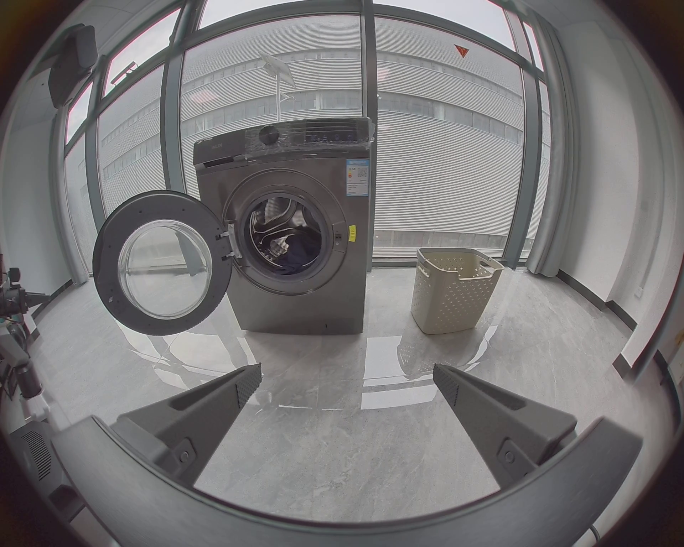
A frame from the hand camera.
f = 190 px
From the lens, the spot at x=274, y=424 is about forty-seven centimetres away.
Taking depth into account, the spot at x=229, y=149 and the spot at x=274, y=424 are eighty-eight centimetres apart.
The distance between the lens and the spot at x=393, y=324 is eighty-nine centimetres.
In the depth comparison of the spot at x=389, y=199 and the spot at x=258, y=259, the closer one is the spot at x=258, y=259.
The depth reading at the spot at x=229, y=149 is forty-five centimetres.
